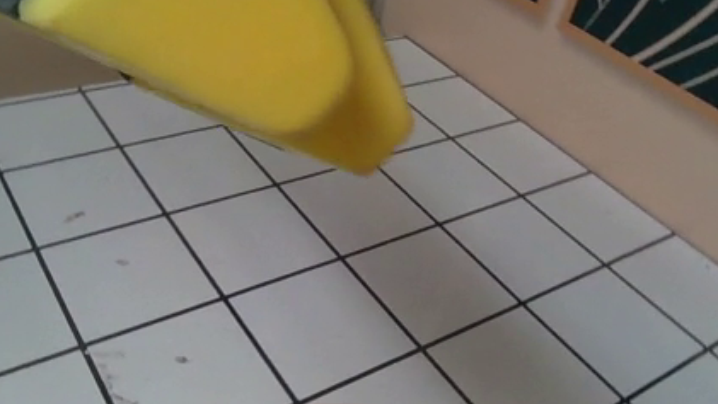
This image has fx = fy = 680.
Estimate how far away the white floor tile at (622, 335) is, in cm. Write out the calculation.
Actual span ≈ 9.2 cm
Endpoints: (567, 287), (663, 372)
Apparent span = √((663 - 567)² + (372 - 287)²) = 128 px
Distance from the camera = focal length · actual span / apparent span = 680 · 9.2 / 128 = 48.9 cm
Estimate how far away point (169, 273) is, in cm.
48.3
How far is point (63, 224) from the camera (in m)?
0.50
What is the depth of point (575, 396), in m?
0.45
